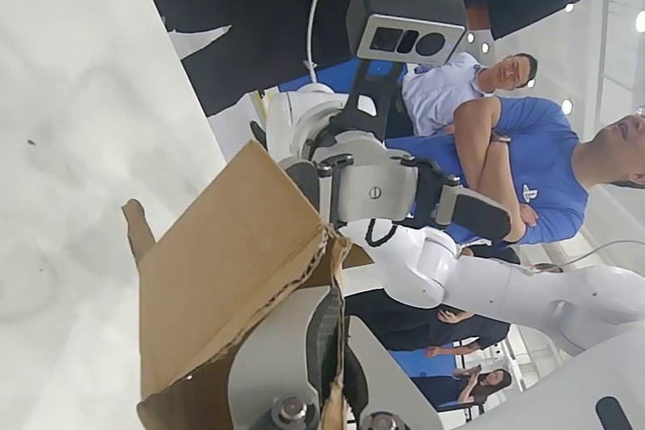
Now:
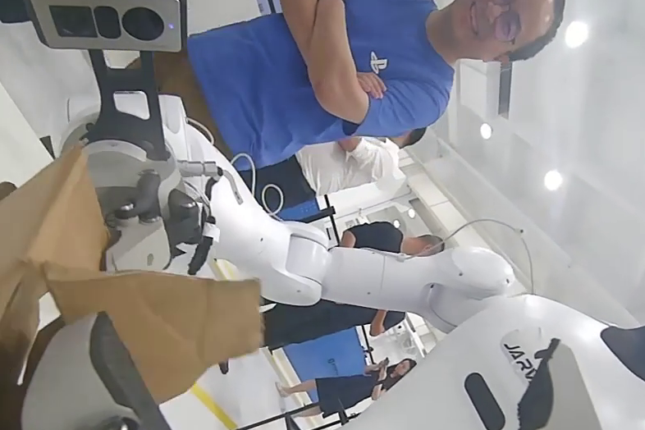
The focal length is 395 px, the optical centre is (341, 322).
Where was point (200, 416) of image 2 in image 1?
hidden
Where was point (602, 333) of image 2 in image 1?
out of view
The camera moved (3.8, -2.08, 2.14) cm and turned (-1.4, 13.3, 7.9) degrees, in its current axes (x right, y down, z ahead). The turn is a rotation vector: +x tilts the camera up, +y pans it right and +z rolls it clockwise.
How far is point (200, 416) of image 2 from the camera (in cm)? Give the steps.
Match in image 1: hidden, so can't triangulate
Depth ≈ 219.3 cm
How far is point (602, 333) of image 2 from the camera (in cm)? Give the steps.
Match in image 1: out of view, so can't triangulate
Depth ≈ 42.6 cm
